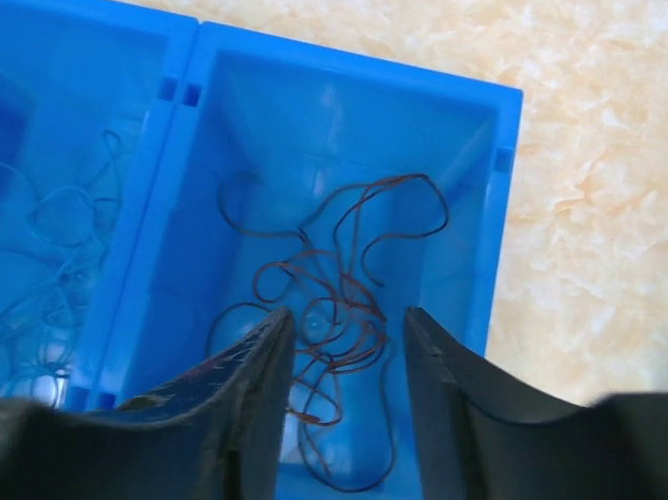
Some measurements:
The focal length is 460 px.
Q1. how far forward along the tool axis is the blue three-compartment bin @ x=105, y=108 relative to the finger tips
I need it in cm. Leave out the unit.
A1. 17.5

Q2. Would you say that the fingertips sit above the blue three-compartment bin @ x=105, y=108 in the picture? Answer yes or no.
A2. No.

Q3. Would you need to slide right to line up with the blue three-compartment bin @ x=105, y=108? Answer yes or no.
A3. No.

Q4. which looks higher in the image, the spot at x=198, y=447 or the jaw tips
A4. The jaw tips.

